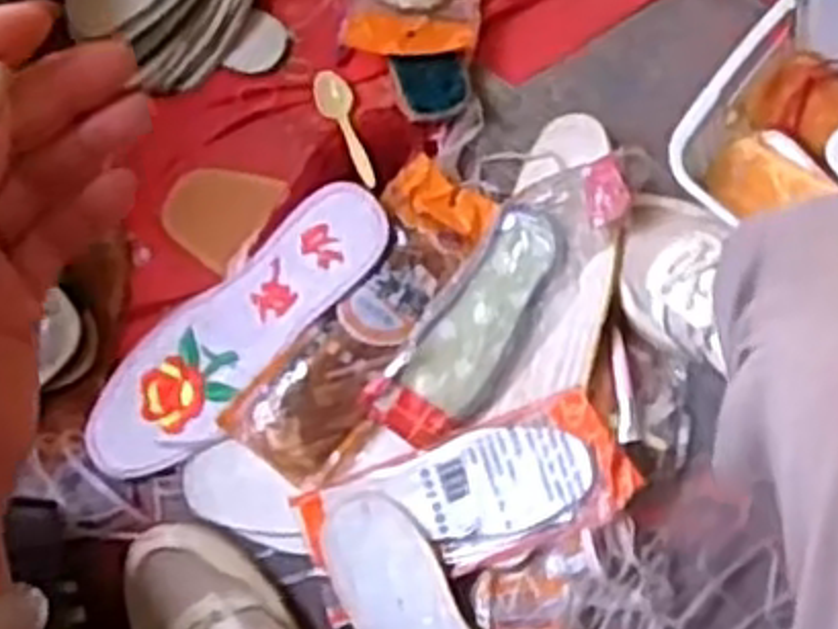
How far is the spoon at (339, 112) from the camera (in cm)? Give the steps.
Edge pixels: (319, 71), (376, 186)
Actual size across the line of sight ~ 8.8 cm
Size in the image = sqrt((376 - 319)**2 + (186 - 71)**2) = 128 px
Focal length ~ 1250 px
Depth = focal length * actual size / size in the image = 1250 * 8.8 / 128 = 85.9 cm
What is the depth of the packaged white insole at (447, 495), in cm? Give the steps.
Edge pixels: (314, 564), (620, 444)
Actual size across the line of sight ~ 20.8 cm
Size in the image = sqrt((620 - 314)**2 + (564 - 444)**2) = 329 px
Depth = focal length * actual size / size in the image = 1250 * 20.8 / 329 = 79.0 cm
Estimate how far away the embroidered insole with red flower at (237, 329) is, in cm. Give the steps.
Edge pixels: (373, 195), (99, 469)
Actual size across the line of sight ~ 25.7 cm
Size in the image = sqrt((373 - 99)**2 + (469 - 195)**2) = 387 px
Depth = focal length * actual size / size in the image = 1250 * 25.7 / 387 = 83.0 cm
